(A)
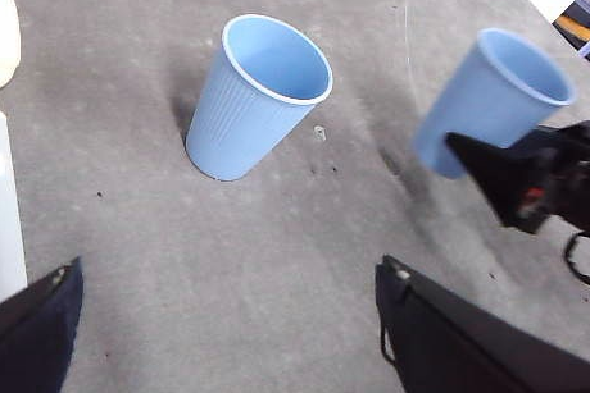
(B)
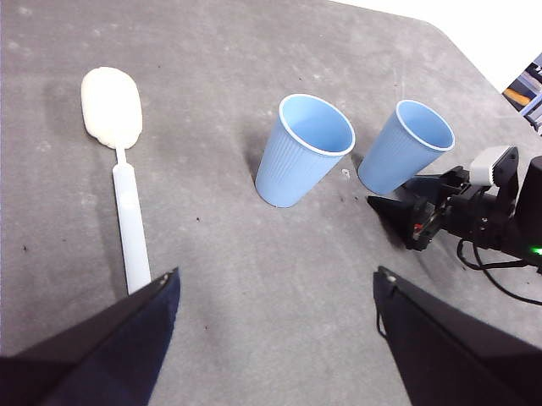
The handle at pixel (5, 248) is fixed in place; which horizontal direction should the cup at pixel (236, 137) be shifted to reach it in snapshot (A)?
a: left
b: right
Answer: a
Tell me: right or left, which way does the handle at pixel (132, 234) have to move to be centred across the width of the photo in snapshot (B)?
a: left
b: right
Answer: b
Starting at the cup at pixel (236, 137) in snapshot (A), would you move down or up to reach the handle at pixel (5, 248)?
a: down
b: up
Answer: a
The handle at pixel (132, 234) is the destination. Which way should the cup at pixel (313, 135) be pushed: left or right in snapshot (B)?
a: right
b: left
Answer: b
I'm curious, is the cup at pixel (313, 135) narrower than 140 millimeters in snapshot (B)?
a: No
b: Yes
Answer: b
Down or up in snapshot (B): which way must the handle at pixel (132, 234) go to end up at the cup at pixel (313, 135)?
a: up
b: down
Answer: a
